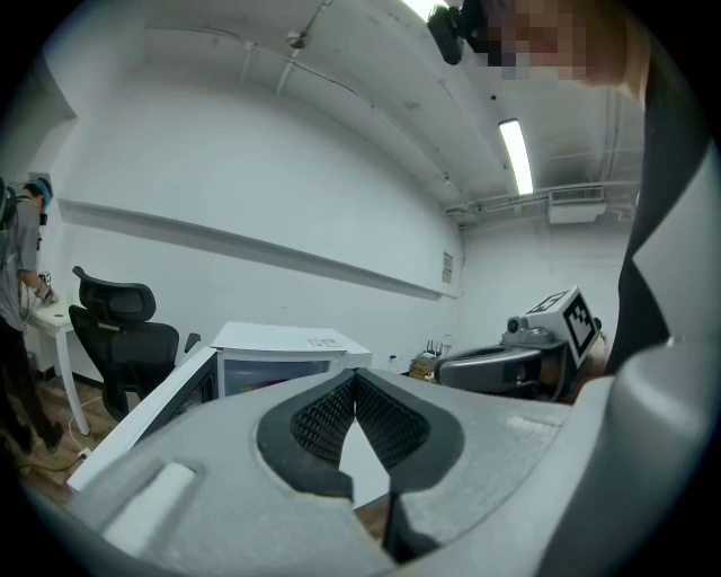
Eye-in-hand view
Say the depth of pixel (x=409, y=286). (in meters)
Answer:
approx. 2.43 metres
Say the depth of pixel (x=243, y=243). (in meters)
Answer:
approx. 1.22 metres
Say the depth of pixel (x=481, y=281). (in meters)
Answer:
approx. 2.94 metres
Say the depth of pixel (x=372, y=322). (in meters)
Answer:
approx. 2.05 metres
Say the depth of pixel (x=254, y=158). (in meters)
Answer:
approx. 1.08 metres
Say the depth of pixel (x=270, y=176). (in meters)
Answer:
approx. 1.18 metres
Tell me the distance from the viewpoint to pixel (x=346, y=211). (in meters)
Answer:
approx. 1.63 metres
